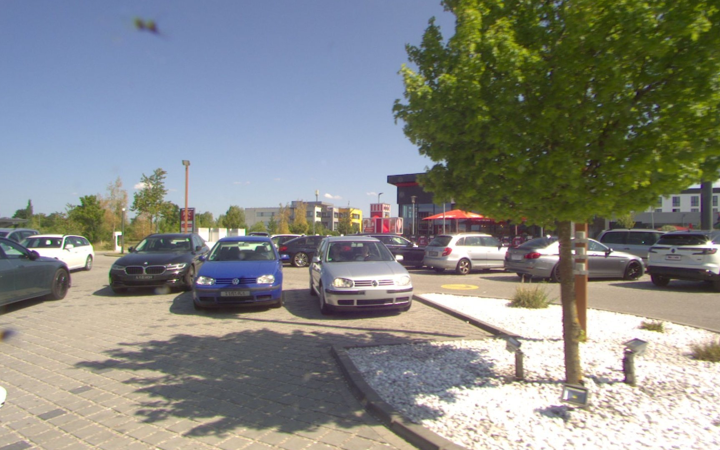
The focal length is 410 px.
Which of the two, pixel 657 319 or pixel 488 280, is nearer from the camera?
pixel 657 319

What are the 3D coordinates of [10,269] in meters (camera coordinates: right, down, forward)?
(-6.43, 0.79, 7.64)

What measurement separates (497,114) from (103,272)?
16.7m

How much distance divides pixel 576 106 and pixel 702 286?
523 inches

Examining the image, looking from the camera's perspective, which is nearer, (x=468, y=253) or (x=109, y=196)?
(x=468, y=253)

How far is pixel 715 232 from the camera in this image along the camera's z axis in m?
58.8

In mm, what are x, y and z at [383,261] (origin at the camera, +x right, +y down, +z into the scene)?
(463, 697, 8020)

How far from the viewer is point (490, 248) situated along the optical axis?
1539cm

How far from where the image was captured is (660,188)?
2.93 metres

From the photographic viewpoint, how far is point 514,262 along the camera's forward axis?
515 inches

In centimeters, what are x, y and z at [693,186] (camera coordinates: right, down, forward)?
(227, -26, 274)

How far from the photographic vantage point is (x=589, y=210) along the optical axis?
10.1 feet

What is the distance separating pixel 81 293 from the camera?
10.3 meters

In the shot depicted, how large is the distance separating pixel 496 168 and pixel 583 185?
2.56 ft

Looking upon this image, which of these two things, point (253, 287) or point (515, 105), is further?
point (253, 287)

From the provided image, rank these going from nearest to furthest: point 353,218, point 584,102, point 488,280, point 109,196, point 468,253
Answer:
point 584,102
point 488,280
point 468,253
point 353,218
point 109,196

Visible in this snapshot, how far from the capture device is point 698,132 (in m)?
2.59

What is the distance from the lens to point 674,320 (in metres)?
7.15

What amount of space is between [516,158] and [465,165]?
1.30 ft

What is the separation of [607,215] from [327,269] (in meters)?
5.36

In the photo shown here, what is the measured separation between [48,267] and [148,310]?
274cm

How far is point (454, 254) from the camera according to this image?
48.1ft

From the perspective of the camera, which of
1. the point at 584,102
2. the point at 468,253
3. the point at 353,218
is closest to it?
the point at 584,102
